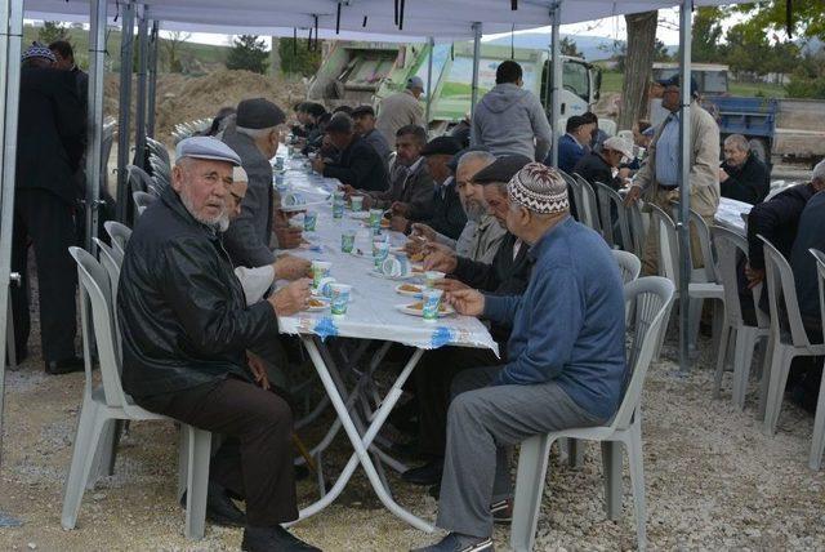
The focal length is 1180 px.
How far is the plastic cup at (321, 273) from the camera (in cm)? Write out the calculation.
Opposite edges: (317, 260), (317, 288)
Actual size ~ 10.8 cm
Apparent size = 288 - 260 = 28 px
Distance from the camera = focal length * actual size / apparent size = 1180 * 10.8 / 28 = 455.1 cm
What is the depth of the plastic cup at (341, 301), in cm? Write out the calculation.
Opposite edges: (341, 283), (339, 316)
Actual size ~ 11.3 cm
Apparent size = sqrt((341 - 339)**2 + (316 - 283)**2) = 33 px
Distance from the camera = focal length * actual size / apparent size = 1180 * 11.3 / 33 = 404.1 cm
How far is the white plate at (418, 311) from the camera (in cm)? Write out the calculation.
Opposite edges: (396, 308), (454, 312)
Actual size ~ 20.8 cm
Apparent size = sqrt((454 - 396)**2 + (312 - 308)**2) = 58 px
Distance from the camera = focal length * actual size / apparent size = 1180 * 20.8 / 58 = 423.2 cm
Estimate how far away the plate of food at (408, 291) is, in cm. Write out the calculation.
Opposite edges: (396, 288), (423, 292)
Actual size ~ 10.8 cm
Apparent size = sqrt((423 - 396)**2 + (292 - 288)**2) = 27 px
Distance from the camera = focal length * actual size / apparent size = 1180 * 10.8 / 27 = 472.0 cm
